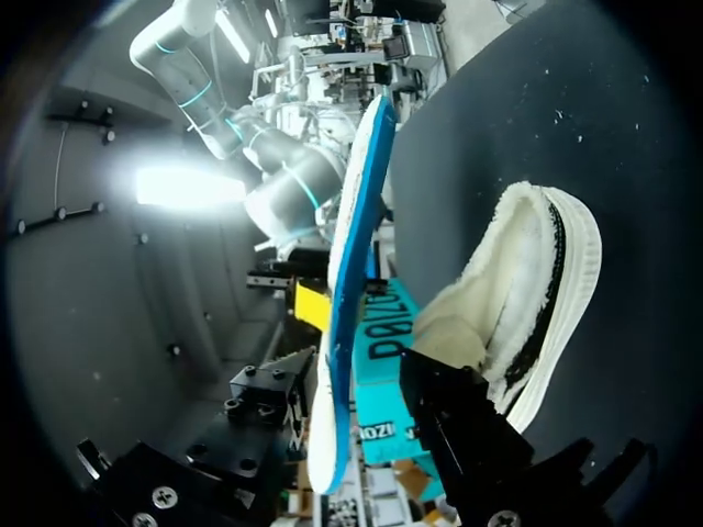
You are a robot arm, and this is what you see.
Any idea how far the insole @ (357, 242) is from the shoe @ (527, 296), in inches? About 6.1 in, straight-line.
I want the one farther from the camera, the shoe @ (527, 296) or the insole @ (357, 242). It would be the shoe.
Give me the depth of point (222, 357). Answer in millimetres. The depth is 3252 mm.
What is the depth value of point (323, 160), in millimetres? It's about 340 mm away.
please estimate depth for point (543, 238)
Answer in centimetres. The depth is 9.4 cm.
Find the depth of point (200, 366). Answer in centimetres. Looks like 264.5 cm.
